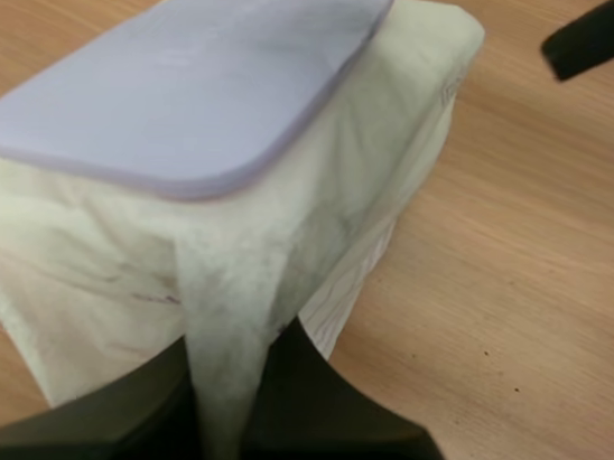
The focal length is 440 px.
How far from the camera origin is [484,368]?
0.555 feet

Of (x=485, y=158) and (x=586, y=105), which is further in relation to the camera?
(x=586, y=105)

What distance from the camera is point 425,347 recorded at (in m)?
0.170

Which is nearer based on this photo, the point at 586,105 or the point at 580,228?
the point at 580,228

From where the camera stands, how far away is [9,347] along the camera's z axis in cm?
15.2

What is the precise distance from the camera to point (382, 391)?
0.527 feet

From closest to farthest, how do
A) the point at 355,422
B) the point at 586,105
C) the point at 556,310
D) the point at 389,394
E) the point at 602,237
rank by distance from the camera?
the point at 355,422, the point at 389,394, the point at 556,310, the point at 602,237, the point at 586,105

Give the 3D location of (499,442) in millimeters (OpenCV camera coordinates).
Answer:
(70, 77, 157)

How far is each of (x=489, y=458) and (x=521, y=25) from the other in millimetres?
252

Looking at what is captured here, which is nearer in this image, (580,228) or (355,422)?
(355,422)

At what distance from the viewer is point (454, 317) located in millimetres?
178

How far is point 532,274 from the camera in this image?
0.626 ft

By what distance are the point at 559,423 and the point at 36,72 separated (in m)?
0.279

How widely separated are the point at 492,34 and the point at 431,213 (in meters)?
0.142

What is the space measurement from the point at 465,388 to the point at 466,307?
33 mm

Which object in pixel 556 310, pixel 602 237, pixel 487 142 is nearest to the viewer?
pixel 556 310

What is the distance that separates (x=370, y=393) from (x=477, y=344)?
0.161ft

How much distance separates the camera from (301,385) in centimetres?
7.6

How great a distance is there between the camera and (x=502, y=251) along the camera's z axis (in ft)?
0.639

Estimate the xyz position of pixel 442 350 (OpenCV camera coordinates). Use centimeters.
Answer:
(5.3, 4.8, 17.1)

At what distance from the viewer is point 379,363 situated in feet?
0.542

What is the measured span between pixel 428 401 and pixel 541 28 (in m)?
0.244

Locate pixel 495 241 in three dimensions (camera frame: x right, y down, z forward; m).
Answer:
(0.085, 0.005, 0.197)
